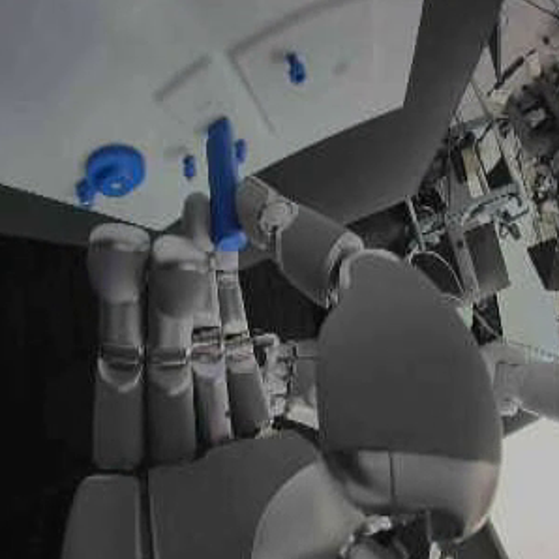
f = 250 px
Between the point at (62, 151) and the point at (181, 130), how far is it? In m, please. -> 0.114
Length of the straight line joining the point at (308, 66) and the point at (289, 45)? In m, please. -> 0.030
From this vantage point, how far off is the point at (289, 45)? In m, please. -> 0.163
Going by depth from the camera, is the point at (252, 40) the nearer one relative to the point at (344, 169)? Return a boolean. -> True
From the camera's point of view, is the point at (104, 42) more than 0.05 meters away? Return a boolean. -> True
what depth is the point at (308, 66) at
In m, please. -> 0.188
